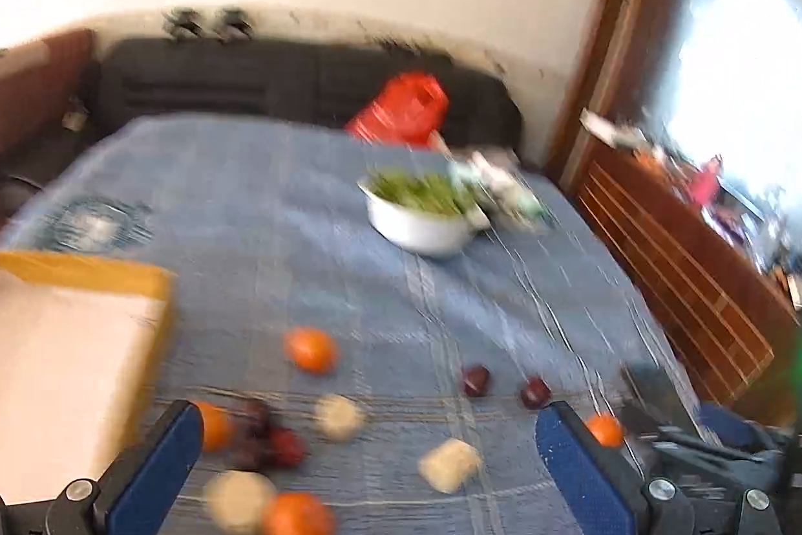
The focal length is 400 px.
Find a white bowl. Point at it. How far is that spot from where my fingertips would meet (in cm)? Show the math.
Where the fingertips would meet: pixel (369, 391), depth ≈ 13.1 cm
White bowl: pixel (435, 235), depth ≈ 43.9 cm
Forward = object depth − fingertip depth = 43.9 − 13.1 = 30.8 cm
Right of the fingertips ≈ 7.3 cm
Down from the fingertips ≈ -9.3 cm
Distance = √(forward² + right² + down²) = √(30.8² + 7.3² + (-9.3)²) = 33.0 cm
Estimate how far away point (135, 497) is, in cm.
6.6
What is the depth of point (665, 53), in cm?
104.9
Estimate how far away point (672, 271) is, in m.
0.884
